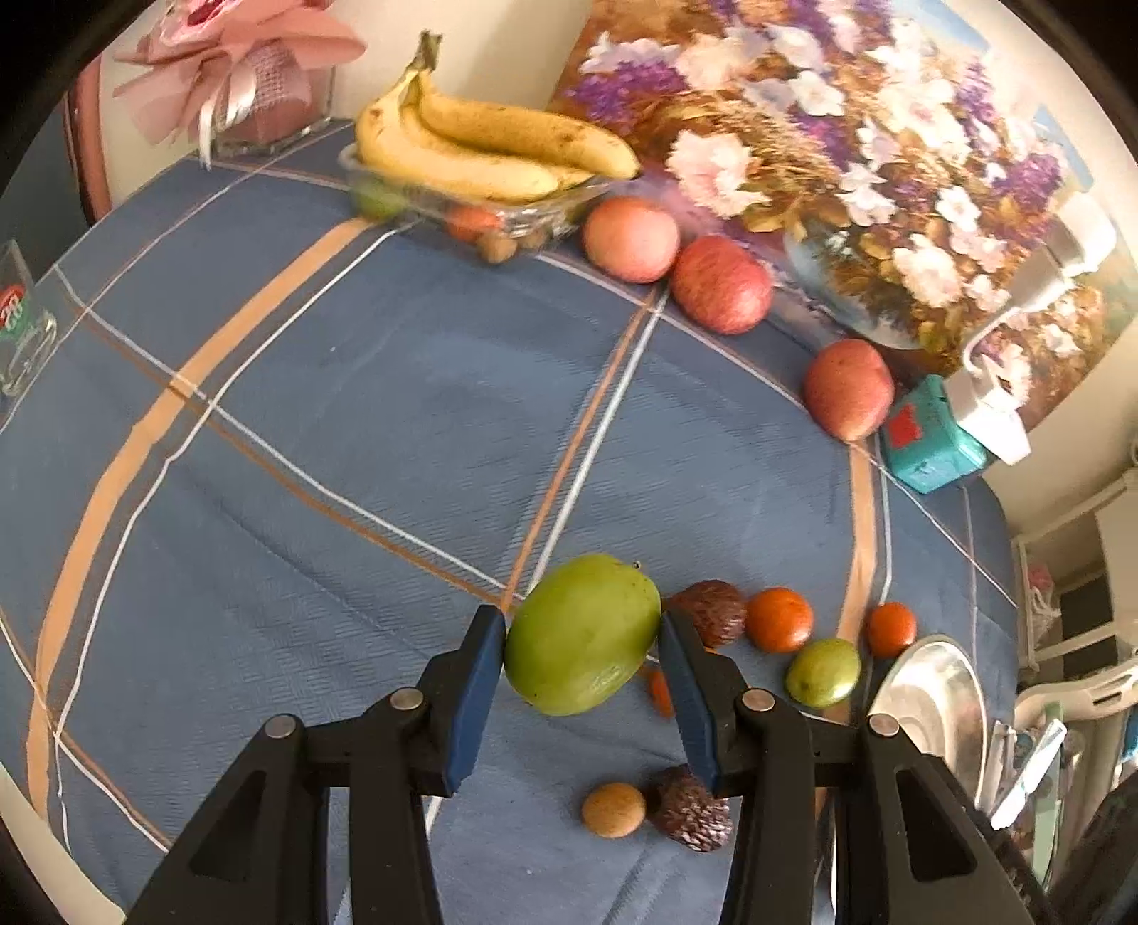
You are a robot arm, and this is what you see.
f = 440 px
In the image, the orange at pixel (780, 617) is, relative to the large green fruit at pixel (582, 630), on the right.
the large green fruit at pixel (582, 630) is the destination; in depth from the camera, the flower painting goes closer
Left/right direction to push the teal tin at pixel (930, 451) to the large green fruit at pixel (582, 630): left.
the orange at pixel (780, 617) is the destination; in depth from the camera, the large green fruit at pixel (582, 630) goes farther
In the photo, the flower painting appears, relative to the large green fruit at pixel (582, 630), more to the right.
The flower painting is the target; the vertical direction the orange at pixel (780, 617) needs to travel in the image is up.
